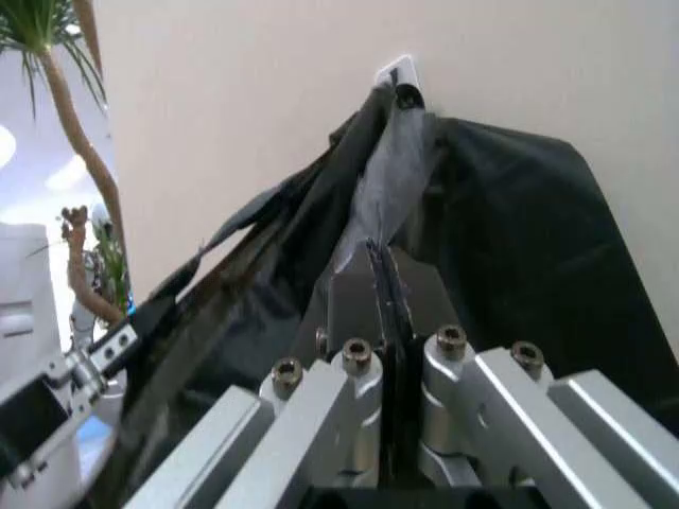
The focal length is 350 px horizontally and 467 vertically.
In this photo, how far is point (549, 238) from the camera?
30.6 cm

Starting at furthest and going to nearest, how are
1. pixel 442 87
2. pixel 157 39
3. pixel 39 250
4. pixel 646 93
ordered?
1. pixel 39 250
2. pixel 157 39
3. pixel 442 87
4. pixel 646 93

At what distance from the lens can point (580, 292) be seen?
29.2 cm

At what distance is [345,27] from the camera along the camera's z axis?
17.48 inches

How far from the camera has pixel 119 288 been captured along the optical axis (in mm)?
1091

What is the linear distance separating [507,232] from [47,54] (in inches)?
59.19

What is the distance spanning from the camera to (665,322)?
0.294 metres

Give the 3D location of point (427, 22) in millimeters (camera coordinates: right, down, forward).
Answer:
(106, -202, 397)

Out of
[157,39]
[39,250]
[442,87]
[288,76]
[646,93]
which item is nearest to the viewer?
[646,93]

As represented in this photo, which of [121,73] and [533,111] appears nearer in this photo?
[533,111]

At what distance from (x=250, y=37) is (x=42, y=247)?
974 millimetres

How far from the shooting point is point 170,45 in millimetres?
571

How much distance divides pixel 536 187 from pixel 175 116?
0.537 m

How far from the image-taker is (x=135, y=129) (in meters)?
0.617

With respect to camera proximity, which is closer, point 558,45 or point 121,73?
point 558,45

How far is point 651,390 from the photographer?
26.6 cm

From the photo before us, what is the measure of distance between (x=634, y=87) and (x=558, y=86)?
0.058 m

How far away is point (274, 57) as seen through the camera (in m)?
0.491

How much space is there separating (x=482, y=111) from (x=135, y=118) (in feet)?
1.885

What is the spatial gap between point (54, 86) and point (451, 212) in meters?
1.375

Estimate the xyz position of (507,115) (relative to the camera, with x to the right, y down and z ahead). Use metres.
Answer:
(0.180, -0.111, 0.358)

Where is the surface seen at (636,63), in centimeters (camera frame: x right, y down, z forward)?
(26.6, -12.8, 30.2)
